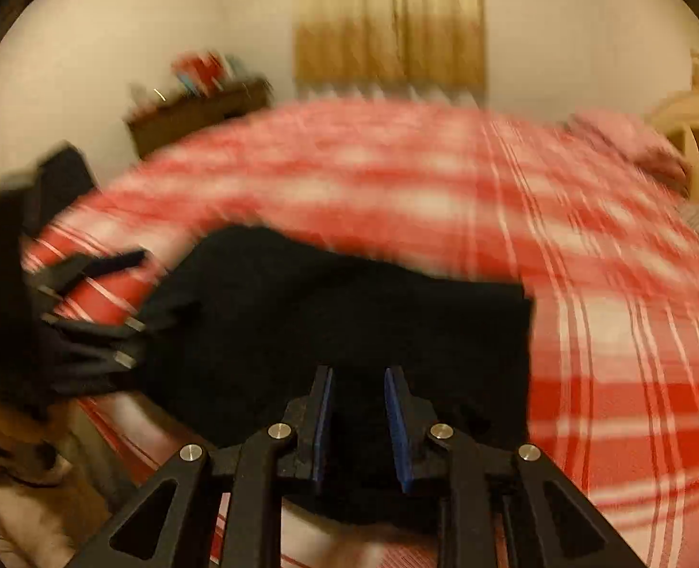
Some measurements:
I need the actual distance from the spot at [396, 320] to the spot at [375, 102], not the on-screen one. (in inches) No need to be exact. I get 49 in.
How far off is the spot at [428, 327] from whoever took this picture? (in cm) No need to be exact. The depth is 14 cm.
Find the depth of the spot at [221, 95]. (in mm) About 1809 mm.
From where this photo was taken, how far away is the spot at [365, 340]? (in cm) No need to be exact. Approximately 14 cm.
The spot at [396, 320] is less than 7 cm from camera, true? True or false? false
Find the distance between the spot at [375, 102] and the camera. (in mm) It's about 1098 mm away.
